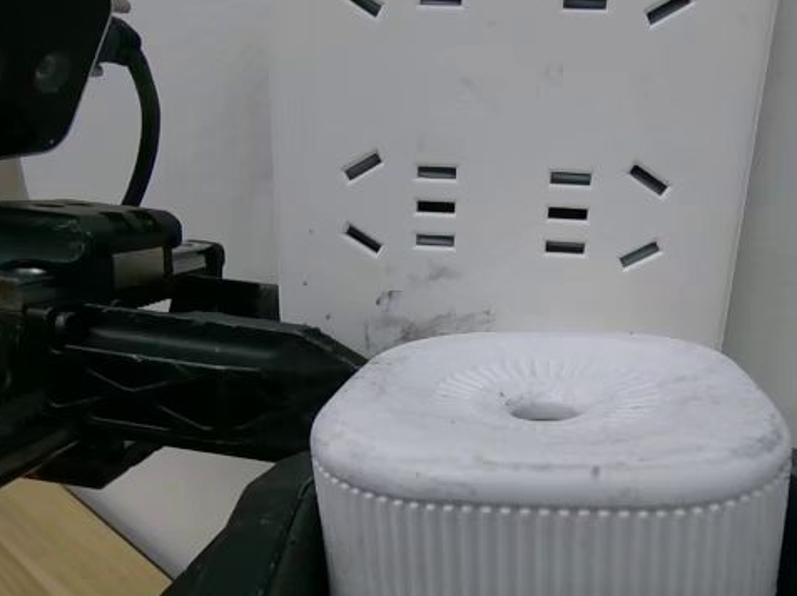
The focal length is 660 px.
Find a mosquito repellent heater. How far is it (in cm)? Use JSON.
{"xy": [548, 491], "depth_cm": 6.1}
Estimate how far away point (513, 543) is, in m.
0.063
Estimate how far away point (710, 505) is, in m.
0.063
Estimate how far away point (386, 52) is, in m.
0.104
